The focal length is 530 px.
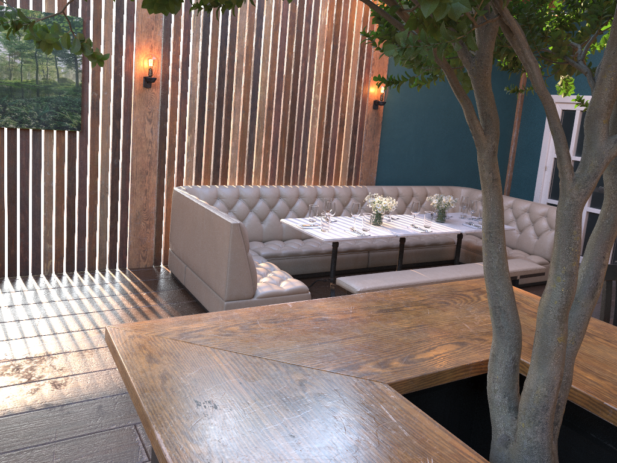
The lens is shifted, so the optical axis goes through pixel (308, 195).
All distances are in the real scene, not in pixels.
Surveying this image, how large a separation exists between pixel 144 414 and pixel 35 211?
415 cm

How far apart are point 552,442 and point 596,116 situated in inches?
31.6

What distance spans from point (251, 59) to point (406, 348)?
4.43 m

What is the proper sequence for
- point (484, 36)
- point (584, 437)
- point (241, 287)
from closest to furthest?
point (484, 36) → point (584, 437) → point (241, 287)

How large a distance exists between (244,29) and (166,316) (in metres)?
3.00

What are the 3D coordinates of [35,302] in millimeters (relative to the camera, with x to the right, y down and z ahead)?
(-2205, 863, 4311)

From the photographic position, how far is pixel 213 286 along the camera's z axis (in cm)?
419

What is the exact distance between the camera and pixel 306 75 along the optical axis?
5.96 metres

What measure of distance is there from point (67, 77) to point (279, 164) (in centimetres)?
232

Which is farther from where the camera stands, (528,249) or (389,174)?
(389,174)

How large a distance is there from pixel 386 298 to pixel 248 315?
61cm

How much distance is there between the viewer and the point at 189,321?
1767mm

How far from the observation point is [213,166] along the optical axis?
5603mm

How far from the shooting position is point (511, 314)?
1.37 meters

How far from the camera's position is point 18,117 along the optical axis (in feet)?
15.0

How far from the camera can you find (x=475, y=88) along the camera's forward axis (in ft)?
4.42

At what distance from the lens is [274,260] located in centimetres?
526

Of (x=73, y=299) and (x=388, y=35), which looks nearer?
(x=388, y=35)

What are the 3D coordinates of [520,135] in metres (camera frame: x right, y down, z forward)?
(3.14, -0.89, 7.89)

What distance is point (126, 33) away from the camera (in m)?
4.94

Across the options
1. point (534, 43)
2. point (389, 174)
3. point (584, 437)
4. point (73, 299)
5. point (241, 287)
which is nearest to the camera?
point (534, 43)

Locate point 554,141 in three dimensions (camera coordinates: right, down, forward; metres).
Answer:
(0.51, -0.11, 1.11)

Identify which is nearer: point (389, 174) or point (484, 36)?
point (484, 36)
